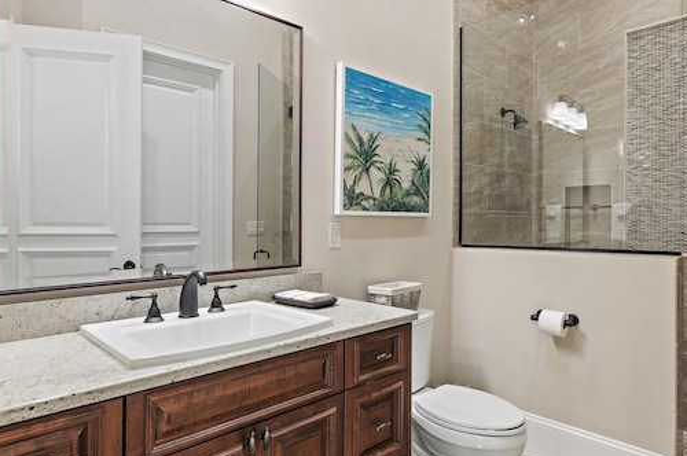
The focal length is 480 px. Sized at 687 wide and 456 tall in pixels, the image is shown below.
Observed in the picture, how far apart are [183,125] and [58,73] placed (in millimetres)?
387

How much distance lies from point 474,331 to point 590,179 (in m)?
1.04

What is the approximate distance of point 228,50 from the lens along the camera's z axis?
70.3 inches

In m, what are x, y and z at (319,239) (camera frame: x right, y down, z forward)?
(-0.10, 0.05, 2.09)

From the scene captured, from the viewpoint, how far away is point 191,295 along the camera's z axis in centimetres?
152

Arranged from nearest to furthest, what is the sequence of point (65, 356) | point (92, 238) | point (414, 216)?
point (65, 356)
point (92, 238)
point (414, 216)

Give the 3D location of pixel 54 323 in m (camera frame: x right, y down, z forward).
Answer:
(-0.81, 0.27, 1.37)

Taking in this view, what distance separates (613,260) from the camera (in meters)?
2.15

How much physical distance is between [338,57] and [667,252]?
169 cm

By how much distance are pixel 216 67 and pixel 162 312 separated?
34.9 inches

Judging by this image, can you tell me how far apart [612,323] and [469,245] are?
860 millimetres

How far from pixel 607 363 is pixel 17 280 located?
2316 mm

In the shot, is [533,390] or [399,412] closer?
[399,412]

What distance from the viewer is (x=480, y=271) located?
2.67 meters

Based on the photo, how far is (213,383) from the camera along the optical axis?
1.11 metres

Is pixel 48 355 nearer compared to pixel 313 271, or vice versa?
pixel 48 355

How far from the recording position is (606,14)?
2.40 metres

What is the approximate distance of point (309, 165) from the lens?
2056mm

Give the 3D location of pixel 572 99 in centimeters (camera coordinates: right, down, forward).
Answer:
(125, -70, 256)

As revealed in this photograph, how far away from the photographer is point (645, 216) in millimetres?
2218

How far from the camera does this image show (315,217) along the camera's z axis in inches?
81.8

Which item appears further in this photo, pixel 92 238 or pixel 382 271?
pixel 382 271

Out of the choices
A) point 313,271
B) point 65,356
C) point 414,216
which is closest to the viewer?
point 65,356
